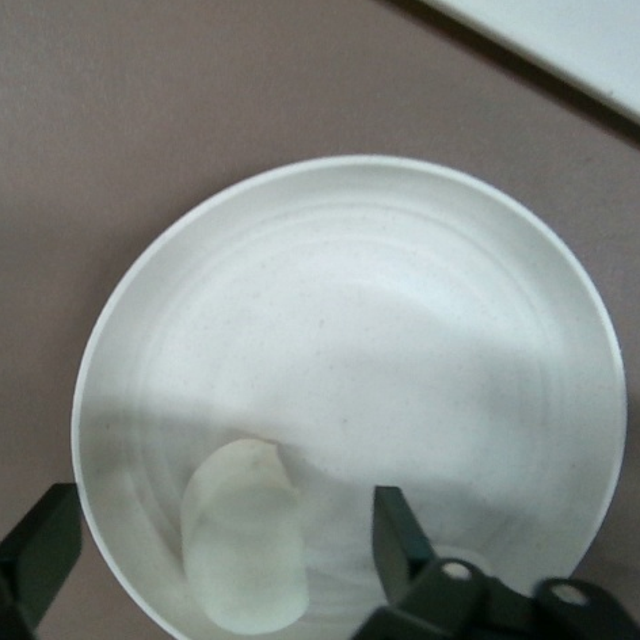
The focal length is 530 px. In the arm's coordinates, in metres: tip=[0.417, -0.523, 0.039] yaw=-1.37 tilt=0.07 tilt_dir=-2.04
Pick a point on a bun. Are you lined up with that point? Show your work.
Bun: pixel (243, 552)
Spot straight below the gripper: (226, 488)
Offset right in the image ≈ 0.006 m
Offset up in the image ≈ -0.017 m
Image right, in the arm's axes = (cos(yaw), sin(yaw)) = (cos(-1.37), sin(-1.37)) = (0.199, -0.980)
Image up, in the arm's axes = (-sin(yaw), cos(yaw)) = (0.980, 0.199)
Move = offset right × image right + offset up × image up = 0.006 × (0.199, -0.980) + (-0.017) × (0.980, 0.199) = (-0.015, -0.009) m
New position = tip + move = (0.417, -0.523) + (-0.015, -0.009) = (0.402, -0.532) m
Distance to move = √((-0.015)² + (-0.009)²) = 0.017 m
Lined up (within 0.02 m)? 0.017 < 0.02, so yes
